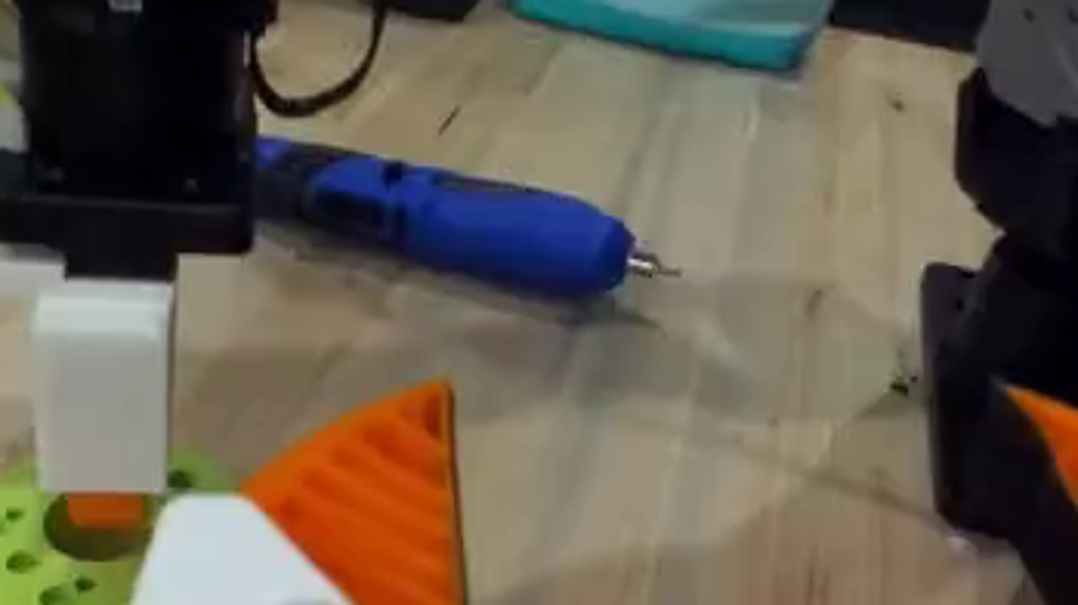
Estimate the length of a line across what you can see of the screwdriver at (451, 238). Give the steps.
Real size ≈ 4.7 cm
Opposite edges: (444, 274), (465, 174)
Apparent size = sqrt((465 - 444)^2 + (274 - 174)^2) = 102 px
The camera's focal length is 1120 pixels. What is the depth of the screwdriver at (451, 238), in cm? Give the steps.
Distance from the camera = focal length * real size / apparent size = 1120 * 4.7 / 102 = 51.6 cm
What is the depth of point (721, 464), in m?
0.44
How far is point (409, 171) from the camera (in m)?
0.54
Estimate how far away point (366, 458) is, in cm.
14.4
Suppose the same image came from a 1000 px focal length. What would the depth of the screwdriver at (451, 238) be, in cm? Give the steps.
Distance from the camera = focal length * real size / apparent size = 1000 * 4.7 / 102 = 46.1 cm
